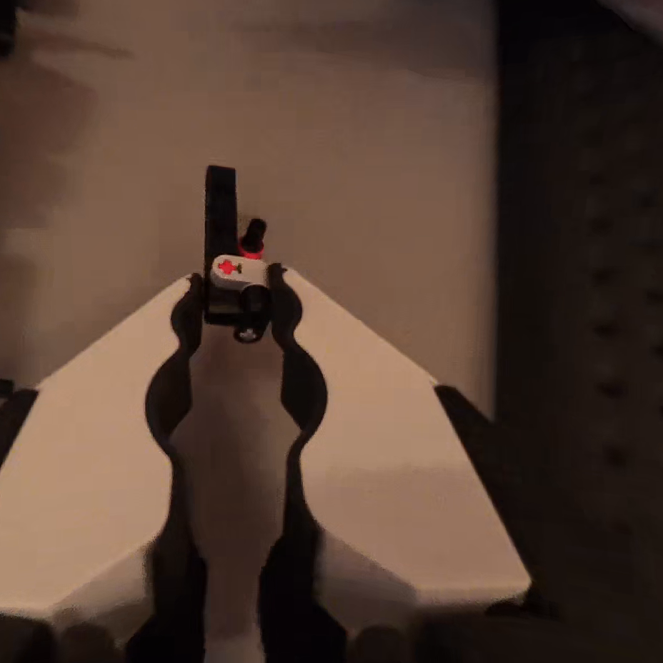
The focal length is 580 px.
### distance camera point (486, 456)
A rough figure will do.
The camera is 9 centimetres from point (486, 456).

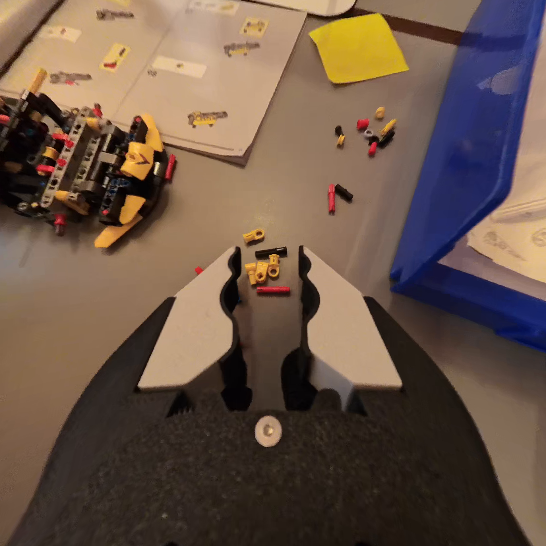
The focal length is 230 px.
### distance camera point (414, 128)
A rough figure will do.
The camera is 20 centimetres from point (414, 128).

